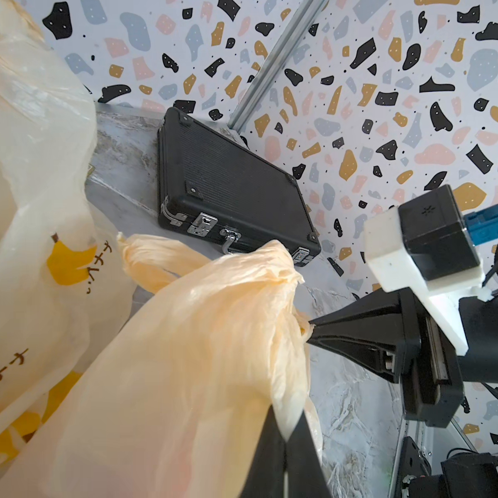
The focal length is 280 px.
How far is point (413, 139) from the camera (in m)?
0.585
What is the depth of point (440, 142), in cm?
56.5
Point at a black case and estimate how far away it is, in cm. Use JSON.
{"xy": [230, 199], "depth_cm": 42.2}
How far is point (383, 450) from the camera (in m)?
0.461
